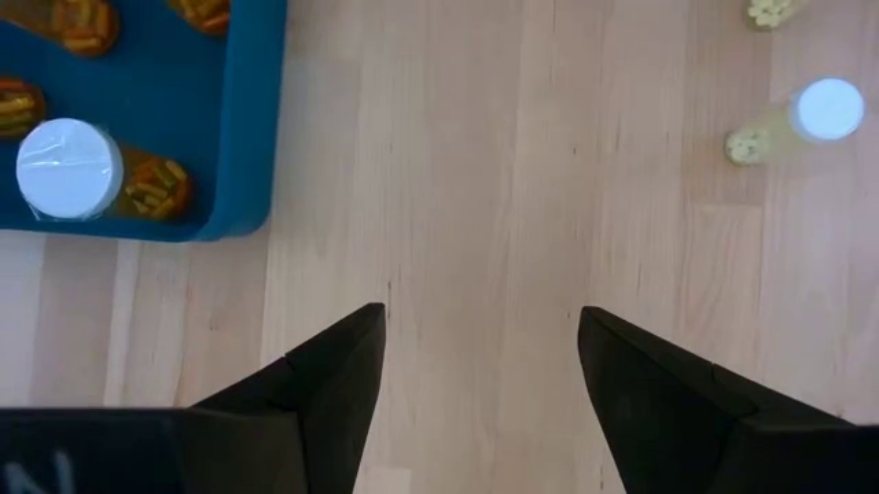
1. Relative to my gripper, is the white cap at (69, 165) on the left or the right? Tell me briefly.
left
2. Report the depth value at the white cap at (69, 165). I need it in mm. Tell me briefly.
Depth: 199 millimetres.
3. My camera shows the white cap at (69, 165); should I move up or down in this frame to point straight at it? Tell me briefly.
Up in the wrist-cam view.
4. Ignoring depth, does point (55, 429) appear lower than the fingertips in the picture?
Yes.
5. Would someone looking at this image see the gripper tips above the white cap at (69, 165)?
No.
